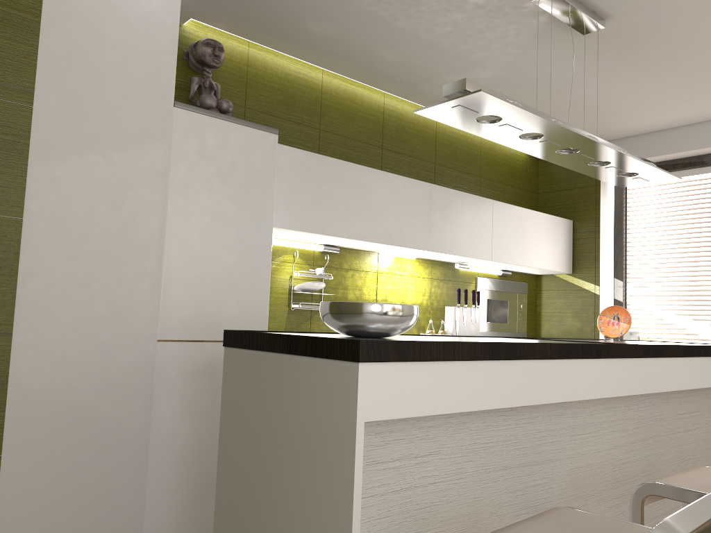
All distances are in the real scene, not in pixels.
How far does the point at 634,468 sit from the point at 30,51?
3046 mm

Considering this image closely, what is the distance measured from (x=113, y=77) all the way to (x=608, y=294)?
3943 millimetres

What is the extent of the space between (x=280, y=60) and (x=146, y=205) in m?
1.47

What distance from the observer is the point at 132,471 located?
2448 mm

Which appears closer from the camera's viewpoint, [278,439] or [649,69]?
[278,439]

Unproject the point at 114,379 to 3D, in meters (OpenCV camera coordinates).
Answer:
(-0.95, 0.44, 2.42)

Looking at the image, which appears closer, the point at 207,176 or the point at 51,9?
the point at 51,9

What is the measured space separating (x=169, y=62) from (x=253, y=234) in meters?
0.82

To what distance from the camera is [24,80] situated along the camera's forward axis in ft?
7.37

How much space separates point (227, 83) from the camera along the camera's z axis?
3333mm

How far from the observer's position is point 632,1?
9.12 feet

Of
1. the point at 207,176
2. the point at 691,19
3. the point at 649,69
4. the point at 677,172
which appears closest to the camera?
the point at 207,176

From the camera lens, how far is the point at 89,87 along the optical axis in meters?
2.40

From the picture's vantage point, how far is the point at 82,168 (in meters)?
2.37

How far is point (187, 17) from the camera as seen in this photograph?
310cm

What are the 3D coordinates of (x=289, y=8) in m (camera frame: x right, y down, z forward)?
(-0.32, -1.24, 2.97)

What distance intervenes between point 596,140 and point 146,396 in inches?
85.0

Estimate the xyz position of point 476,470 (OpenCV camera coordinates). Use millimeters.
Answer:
(406, 686, 2065)

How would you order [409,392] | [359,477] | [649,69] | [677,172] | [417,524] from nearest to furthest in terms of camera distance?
[359,477]
[409,392]
[417,524]
[649,69]
[677,172]

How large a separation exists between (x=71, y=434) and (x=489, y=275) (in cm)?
330

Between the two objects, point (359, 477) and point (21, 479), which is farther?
point (21, 479)

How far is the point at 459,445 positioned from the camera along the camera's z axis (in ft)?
6.61

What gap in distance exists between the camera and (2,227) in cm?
218
